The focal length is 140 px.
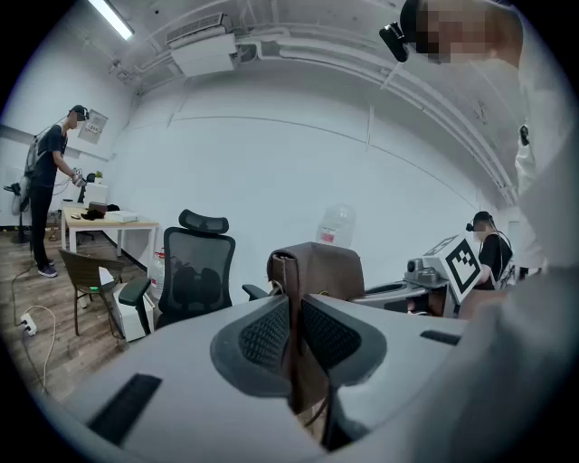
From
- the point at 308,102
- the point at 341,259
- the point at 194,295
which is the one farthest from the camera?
the point at 308,102

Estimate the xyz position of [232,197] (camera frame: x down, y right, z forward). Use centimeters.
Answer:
(-30.0, -55.3, 121.6)

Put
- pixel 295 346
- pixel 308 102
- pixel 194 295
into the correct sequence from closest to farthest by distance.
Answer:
1. pixel 295 346
2. pixel 194 295
3. pixel 308 102

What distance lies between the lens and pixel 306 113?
116.3 cm

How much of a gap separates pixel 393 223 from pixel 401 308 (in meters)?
1.431

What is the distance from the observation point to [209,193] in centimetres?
121.8

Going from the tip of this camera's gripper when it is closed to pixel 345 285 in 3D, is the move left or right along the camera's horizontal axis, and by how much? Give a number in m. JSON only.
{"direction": "right", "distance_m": 0.057}

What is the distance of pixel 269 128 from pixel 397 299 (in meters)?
1.567

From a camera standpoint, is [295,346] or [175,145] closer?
[295,346]

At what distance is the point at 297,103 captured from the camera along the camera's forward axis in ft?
3.794

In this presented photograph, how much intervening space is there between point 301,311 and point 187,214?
1.015 m

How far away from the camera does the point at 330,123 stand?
3.817 ft

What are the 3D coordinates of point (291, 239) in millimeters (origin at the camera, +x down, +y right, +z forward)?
(89, 11, 1217)

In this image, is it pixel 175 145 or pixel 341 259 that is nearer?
pixel 341 259

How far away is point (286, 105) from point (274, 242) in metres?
1.456

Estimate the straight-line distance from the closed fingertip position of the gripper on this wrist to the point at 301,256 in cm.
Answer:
3.1

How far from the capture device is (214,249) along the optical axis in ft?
3.067

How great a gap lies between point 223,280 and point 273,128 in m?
1.445

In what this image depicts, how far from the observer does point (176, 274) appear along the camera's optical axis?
2.256 feet

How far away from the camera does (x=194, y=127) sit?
3.949ft

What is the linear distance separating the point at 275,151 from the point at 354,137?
815 mm

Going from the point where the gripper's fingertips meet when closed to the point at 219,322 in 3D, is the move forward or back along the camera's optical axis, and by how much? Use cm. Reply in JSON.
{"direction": "back", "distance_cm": 5.2}

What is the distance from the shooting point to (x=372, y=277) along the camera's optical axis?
4.041 ft

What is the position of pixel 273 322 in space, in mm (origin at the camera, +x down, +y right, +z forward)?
(63, -11, 82)

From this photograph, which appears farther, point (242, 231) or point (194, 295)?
point (242, 231)

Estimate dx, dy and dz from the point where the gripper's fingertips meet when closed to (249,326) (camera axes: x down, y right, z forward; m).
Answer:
(-0.002, -0.030, -0.049)

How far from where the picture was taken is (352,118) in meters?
1.149
